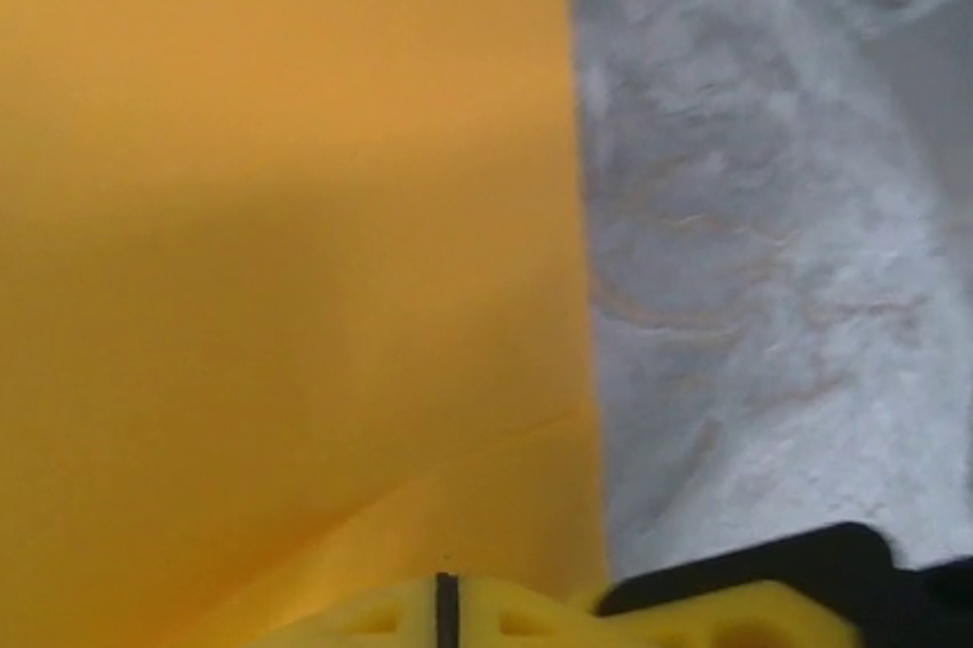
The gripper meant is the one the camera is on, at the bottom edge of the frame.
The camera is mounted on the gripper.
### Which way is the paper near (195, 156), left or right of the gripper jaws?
left

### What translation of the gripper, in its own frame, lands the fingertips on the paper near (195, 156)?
left by 2.7 cm, up by 4.3 cm, forward by 2.4 cm

